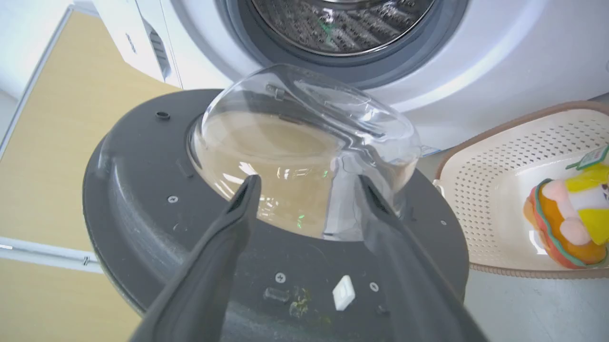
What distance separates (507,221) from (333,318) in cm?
52.7

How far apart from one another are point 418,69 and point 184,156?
0.39 meters

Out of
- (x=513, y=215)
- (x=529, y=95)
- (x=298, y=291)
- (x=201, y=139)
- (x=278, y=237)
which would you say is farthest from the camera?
(x=513, y=215)

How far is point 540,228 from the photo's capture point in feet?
1.18

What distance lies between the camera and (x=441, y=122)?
50.9cm

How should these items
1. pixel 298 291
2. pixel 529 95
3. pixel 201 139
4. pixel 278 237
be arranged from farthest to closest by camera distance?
pixel 529 95
pixel 201 139
pixel 278 237
pixel 298 291

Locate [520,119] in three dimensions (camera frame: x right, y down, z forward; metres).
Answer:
(0.353, -0.079, 0.367)

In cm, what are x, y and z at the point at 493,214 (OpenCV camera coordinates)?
(41.4, 10.0, 49.9)

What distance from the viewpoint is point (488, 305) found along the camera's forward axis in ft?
1.58

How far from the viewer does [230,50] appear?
1.405 feet

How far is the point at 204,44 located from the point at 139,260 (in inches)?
15.50

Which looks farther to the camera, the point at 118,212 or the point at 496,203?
the point at 496,203

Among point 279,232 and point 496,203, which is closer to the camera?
point 279,232

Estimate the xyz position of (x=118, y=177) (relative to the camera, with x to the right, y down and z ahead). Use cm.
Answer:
(-15.3, 0.7, 19.0)

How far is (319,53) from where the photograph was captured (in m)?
0.50

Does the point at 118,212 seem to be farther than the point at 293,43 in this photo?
No

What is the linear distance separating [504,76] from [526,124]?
8.8cm

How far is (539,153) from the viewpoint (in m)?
0.42

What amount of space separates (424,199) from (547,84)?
0.961 ft

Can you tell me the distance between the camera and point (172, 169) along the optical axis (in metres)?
0.21

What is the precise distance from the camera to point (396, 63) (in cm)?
40.6

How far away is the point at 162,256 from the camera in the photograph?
15.9cm

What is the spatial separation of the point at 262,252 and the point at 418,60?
0.38m
